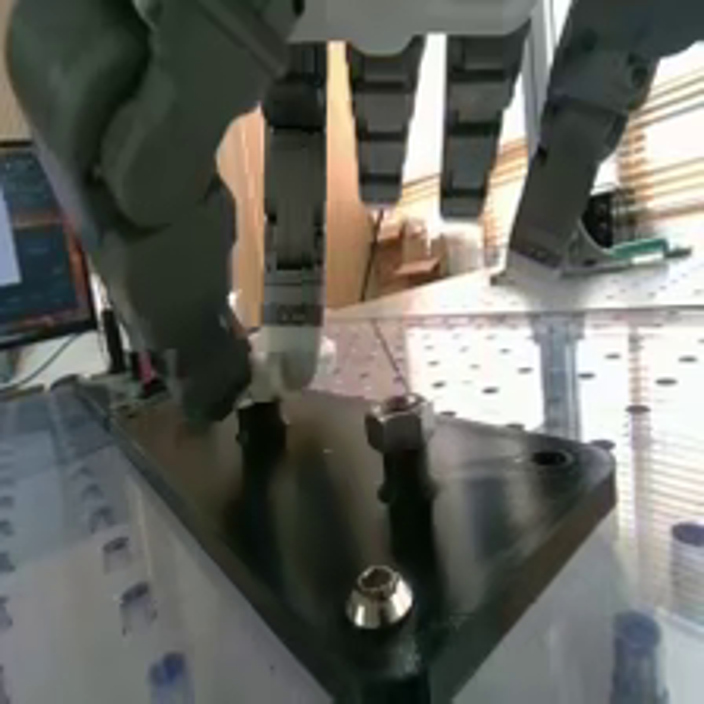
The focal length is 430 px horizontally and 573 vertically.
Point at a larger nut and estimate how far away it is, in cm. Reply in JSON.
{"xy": [400, 422], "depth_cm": 8.4}
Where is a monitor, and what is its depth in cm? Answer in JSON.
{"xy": [45, 287], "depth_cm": 89.5}
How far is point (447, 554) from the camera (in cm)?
7.1
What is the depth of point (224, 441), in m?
0.143
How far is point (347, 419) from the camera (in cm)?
14.1
